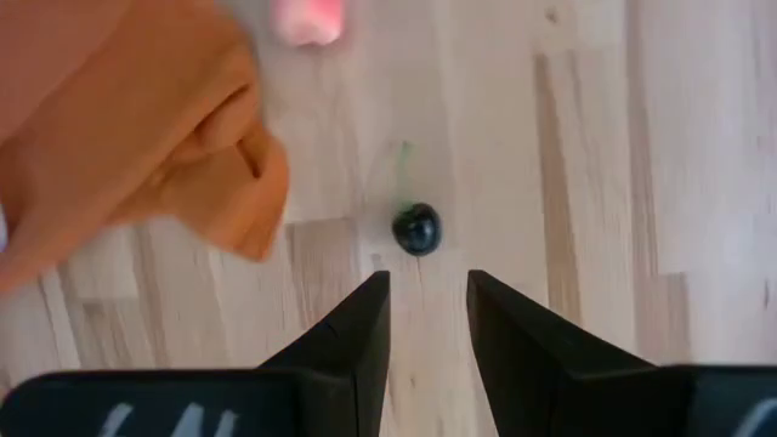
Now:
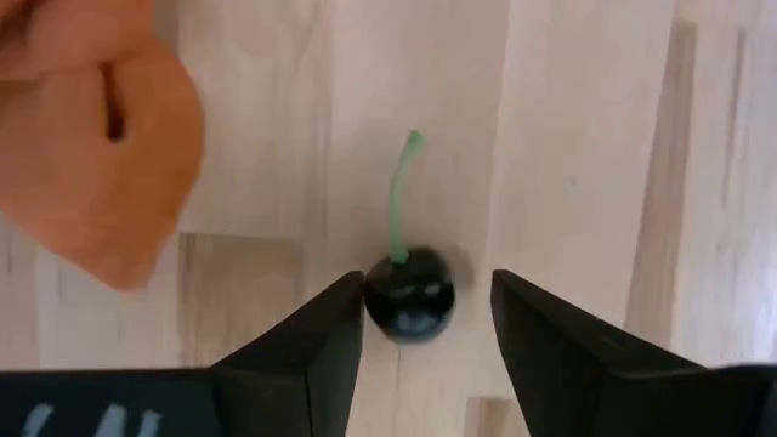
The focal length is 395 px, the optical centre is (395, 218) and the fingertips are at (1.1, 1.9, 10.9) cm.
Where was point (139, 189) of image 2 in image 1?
[265, 202]
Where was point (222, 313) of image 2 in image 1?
[315, 267]
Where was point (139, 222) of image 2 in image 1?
[265, 221]
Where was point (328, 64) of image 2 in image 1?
[349, 115]
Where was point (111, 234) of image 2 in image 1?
[250, 231]
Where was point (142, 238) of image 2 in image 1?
[267, 230]
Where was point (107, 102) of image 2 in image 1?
[246, 160]
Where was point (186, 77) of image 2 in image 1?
[271, 136]
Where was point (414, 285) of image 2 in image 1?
[417, 221]
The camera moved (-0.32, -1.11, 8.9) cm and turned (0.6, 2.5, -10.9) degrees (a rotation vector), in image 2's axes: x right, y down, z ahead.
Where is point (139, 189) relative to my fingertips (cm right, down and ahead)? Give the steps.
In image 1: (265, 202)
Lens distortion: small
With the camera's turn undone = (265, 202) rotated by (-0.6, -2.5, 10.9) degrees = (251, 180)
Parallax in x = 251 - 139 = 112 px
Pixels from centre = 251 - 395 = -144 px
Depth = (focal length * move right - pixels from centre * move ahead) / parallax = (395 * (-0.32) - (-144) * 8.9) / 112 = (-126.4 - (-1281.6)) / 112 = 1155.2 / 112 = 10.3 cm
Right of the camera = (x - centre x) * depth / focal length = (139 - 395) * 10.3 / 395 = -6.7 cm
Down from the camera = (y - centre y) * depth / focal length = (189 - 218) * 10.3 / 395 = -0.8 cm
Offset = (right, down, depth) - fingertips = (-6.7, -0.8, 10.3) - (1.1, 1.9, 10.9) = (-7.8, -2.7, -0.6) cm
Between the fingers? no
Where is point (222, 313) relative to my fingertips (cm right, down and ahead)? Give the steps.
In image 1: (315, 267)
Lens distortion: small
With the camera's turn undone = (315, 267) rotated by (-0.6, -2.5, 10.9) degrees = (289, 254)
Parallax in x = 289 - 222 = 67 px
Pixels from centre = 289 - 395 = -106 px
Depth = (focal length * move right - pixels from centre * move ahead) / parallax = (395 * (-0.32) - (-106) * 8.9) / 67 = (-126.4 - (-943.4)) / 67 = 817 / 67 = 12.2 cm
Right of the camera = (x - centre x) * depth / focal length = (222 - 395) * 12.2 / 395 = -5.3 cm
Down from the camera = (y - centre y) * depth / focal length = (313 - 218) * 12.2 / 395 = 2.9 cm
Offset = (right, down, depth) - fingertips = (-5.3, 2.9, 12.2) - (1.1, 1.9, 10.9) = (-6.4, 1.0, 1.3) cm
Between the fingers? no
